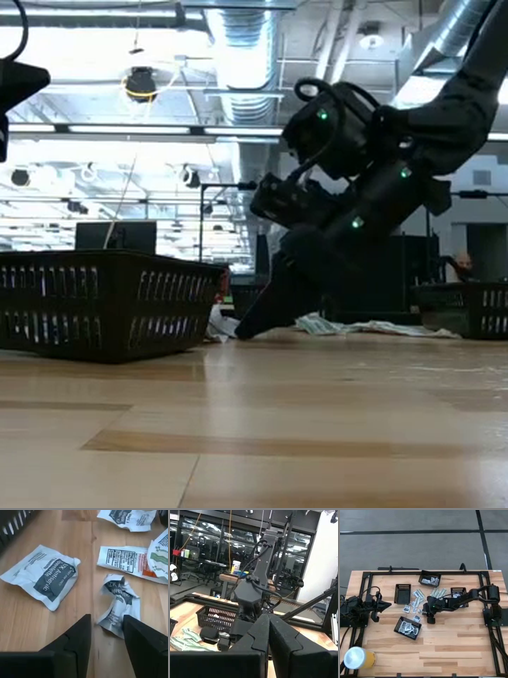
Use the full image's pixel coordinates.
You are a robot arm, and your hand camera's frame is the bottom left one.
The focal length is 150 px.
[request] How much distance lies between point column 64, row 599 and the crumpled sachet at pixel column 115, row 605, point to point?
[reply] About 0.040 metres
[request] Say the depth of the crumpled sachet at pixel column 115, row 605.
[reply] About 0.109 metres
[request] For this image, determine the depth of the flatter antiseptic sachet at pixel column 43, row 575.
[reply] About 0.122 metres
[request] Now find how far point column 146, row 657 is from the flatter antiseptic sachet at pixel column 43, row 575.
[reply] About 0.093 metres
[request] Which is at a greater distance from the camera, point column 114, row 561 or point column 146, row 657?
[reply] Point column 114, row 561
[request] Guess how far point column 64, row 599 is from the lens.
[reply] About 0.121 metres
[request] In this picture, how far from the camera is point column 69, row 593?
[reply] About 0.122 metres
